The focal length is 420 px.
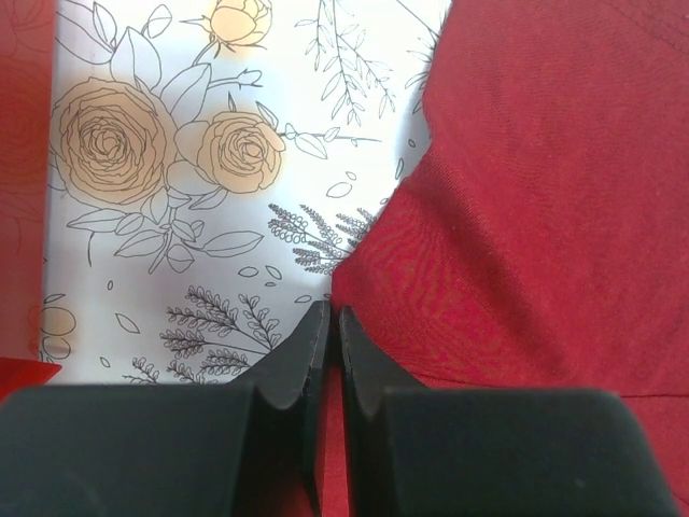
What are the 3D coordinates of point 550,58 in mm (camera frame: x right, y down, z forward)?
(69, -65, 133)

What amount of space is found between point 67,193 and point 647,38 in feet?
0.64

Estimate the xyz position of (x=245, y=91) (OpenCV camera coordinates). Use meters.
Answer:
(-0.028, -0.054, 0.132)

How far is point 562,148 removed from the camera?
14.2 cm

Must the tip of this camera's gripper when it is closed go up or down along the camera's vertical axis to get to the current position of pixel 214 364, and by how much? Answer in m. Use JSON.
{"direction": "down", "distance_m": 0.019}

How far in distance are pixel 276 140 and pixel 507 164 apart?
0.254 feet

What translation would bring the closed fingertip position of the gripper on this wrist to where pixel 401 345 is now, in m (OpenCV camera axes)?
(0.025, 0.012, 0.004)

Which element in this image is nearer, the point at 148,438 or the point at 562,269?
the point at 148,438

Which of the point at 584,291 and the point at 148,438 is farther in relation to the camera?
the point at 584,291

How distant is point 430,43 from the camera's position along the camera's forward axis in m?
0.13

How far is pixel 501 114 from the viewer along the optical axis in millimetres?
137

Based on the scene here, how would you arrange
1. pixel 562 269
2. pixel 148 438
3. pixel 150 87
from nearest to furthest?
pixel 148 438
pixel 150 87
pixel 562 269

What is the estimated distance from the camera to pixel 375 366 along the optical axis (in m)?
0.09

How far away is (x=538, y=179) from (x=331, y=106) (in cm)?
7.5

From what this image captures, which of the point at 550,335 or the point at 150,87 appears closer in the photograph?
the point at 150,87

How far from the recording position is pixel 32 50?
0.401ft

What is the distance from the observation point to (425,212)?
14.2 cm

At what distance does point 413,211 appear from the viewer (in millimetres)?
142

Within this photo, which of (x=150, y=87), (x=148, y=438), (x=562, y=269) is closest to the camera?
(x=148, y=438)

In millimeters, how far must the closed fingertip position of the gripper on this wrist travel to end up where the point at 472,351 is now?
54

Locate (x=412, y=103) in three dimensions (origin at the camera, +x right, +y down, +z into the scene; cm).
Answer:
(2.5, -5.1, 13.7)

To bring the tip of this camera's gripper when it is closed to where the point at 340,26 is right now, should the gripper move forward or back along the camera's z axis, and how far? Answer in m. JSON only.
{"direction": "back", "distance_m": 0.020}

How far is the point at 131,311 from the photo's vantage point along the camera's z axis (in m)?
0.15

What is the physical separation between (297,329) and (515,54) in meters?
0.11

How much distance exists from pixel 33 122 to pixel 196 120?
4.9 cm

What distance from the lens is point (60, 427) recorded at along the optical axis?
0.03 metres

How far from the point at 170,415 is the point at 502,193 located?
134mm
